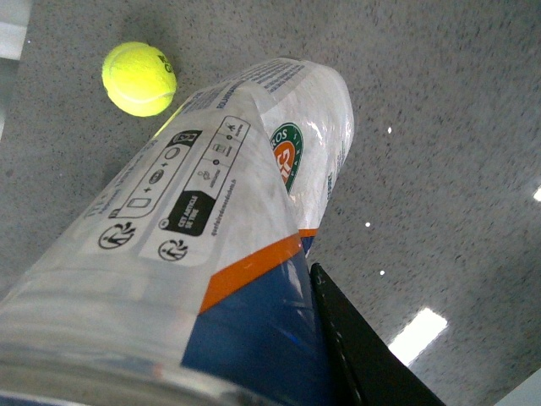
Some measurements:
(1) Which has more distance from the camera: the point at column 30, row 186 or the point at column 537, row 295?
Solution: the point at column 30, row 186
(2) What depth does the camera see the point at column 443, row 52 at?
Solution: ~29.1 cm
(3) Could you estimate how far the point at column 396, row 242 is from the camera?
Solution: ~33.8 cm
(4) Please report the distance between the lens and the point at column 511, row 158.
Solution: ~29.7 cm
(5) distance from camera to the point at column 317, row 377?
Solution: ~6.5 cm
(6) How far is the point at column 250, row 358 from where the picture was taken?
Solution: ~6.1 cm
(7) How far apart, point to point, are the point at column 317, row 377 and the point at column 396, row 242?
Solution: ~29.7 cm
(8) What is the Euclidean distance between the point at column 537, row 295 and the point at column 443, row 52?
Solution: ~24.3 cm
